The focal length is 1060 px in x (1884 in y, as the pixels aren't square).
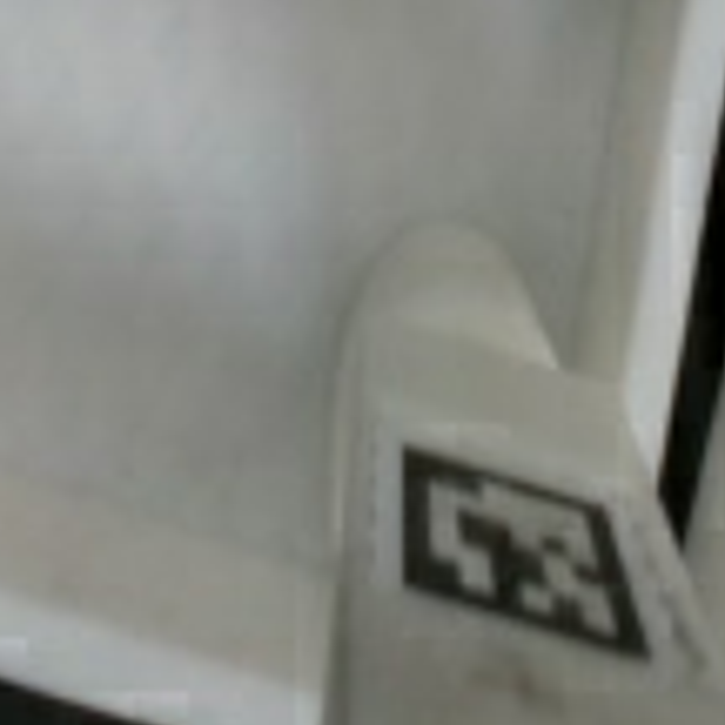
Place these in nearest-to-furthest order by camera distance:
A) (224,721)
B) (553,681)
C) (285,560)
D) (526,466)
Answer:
(553,681) < (526,466) < (224,721) < (285,560)

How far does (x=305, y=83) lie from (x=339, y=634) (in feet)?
0.28

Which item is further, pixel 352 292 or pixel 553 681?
pixel 352 292

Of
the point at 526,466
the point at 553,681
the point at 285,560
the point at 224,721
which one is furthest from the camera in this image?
the point at 285,560

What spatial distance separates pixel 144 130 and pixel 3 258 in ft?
0.08

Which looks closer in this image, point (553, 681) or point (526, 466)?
point (553, 681)

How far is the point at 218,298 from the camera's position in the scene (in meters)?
0.16

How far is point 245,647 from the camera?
14.8cm

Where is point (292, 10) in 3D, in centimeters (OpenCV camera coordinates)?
(-1.0, -2.9, 15.3)

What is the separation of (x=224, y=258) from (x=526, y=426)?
0.06 meters

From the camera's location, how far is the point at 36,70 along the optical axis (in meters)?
0.15

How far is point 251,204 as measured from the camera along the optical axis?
15.7 cm

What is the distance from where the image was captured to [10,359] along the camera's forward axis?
0.528 ft

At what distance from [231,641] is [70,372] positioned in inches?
1.39

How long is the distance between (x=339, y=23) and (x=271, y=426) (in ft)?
0.12

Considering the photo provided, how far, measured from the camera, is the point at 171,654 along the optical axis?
0.14 meters

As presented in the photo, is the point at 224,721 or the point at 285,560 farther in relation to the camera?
the point at 285,560

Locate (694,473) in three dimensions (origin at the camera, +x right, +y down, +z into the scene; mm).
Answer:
(53, 10, 166)

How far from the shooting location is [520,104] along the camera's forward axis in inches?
6.09

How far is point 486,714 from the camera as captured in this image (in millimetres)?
72

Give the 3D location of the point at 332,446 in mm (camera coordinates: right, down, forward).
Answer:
(-5, 7, 162)

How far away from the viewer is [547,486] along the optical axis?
101mm

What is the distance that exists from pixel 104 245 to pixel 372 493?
0.08 metres
